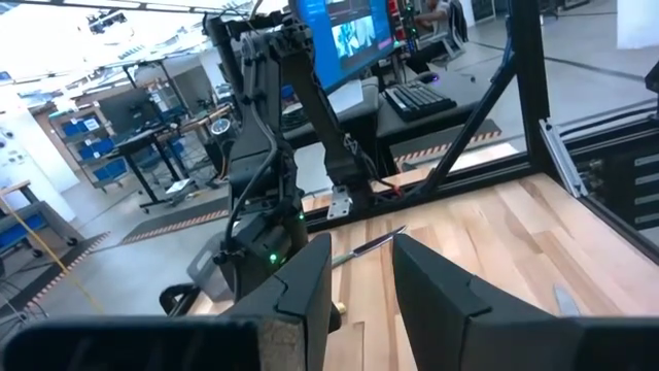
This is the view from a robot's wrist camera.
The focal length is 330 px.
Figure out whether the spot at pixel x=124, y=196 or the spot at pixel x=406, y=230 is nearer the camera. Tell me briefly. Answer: The spot at pixel x=406, y=230 is nearer.
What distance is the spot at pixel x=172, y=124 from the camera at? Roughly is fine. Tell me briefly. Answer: I'd say 4.7 m.
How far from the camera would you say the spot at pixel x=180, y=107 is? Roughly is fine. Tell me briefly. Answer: 4.9 m, roughly.
